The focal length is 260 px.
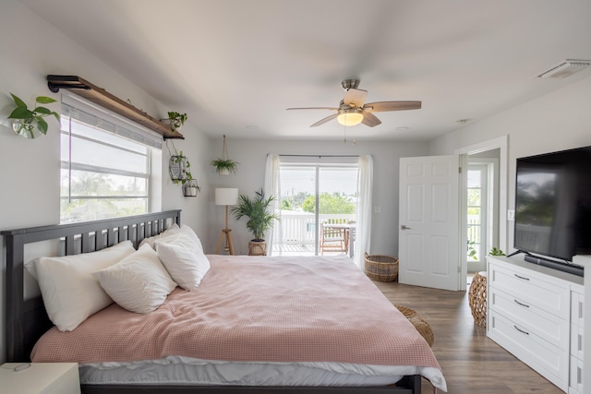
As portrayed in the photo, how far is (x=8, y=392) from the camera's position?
114cm

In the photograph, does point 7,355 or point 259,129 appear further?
point 259,129

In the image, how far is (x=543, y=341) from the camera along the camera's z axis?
2098 mm

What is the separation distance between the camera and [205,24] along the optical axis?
1.58 m

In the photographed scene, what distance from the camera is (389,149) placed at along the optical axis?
16.4 feet

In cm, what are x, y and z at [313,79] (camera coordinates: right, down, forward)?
(16, -104, 232)

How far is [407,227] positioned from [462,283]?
3.71 feet

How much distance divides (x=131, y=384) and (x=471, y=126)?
4.60 metres

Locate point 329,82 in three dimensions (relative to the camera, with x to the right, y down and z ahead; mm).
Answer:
(306, -1040, 2377)

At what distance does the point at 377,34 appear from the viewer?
1.67 meters

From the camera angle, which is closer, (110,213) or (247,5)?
(247,5)

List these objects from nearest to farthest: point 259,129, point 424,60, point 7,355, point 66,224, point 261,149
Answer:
point 7,355
point 66,224
point 424,60
point 259,129
point 261,149

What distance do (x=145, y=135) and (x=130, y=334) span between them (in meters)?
1.89

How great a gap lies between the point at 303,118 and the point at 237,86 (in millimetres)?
1204

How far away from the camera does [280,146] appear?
4.95 m

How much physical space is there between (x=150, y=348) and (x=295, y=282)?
1.19 meters

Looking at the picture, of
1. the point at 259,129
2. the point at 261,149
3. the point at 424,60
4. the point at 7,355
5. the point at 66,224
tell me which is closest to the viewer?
the point at 7,355

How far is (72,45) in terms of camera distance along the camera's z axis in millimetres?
1768

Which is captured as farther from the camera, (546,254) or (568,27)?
(546,254)

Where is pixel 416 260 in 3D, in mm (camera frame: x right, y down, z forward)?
(1967, 1040, 4270)

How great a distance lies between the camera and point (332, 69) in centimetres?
213

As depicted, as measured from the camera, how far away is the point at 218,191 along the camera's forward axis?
4.32 metres

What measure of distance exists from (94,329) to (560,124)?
4034 millimetres
